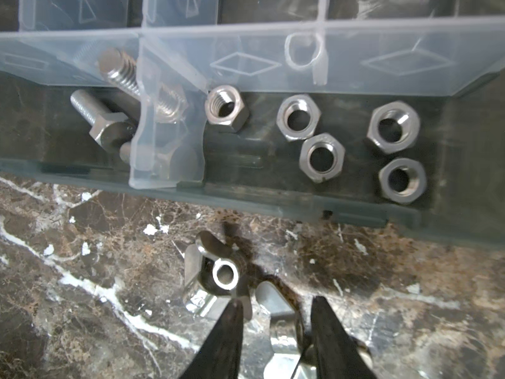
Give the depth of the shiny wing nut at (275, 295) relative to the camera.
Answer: Looking through the camera, the shiny wing nut at (275, 295) is about 13.0 cm away.
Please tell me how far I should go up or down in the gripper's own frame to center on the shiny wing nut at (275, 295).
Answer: The up/down move of the end effector in its own frame that lines it up with the shiny wing nut at (275, 295) is 2.6 cm down.
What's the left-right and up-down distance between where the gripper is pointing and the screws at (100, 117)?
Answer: To point right at the screws at (100, 117), I need to shift 11.1 cm to the left and 6.4 cm up.
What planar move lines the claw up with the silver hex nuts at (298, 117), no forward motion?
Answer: Lining up the fingers on the silver hex nuts at (298, 117) means moving them 1.4 cm to the right and 6.5 cm up.
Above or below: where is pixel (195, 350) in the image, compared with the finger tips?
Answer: In the image, pixel (195, 350) is below the finger tips.
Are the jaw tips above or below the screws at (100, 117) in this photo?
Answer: In the photo, the jaw tips are below the screws at (100, 117).
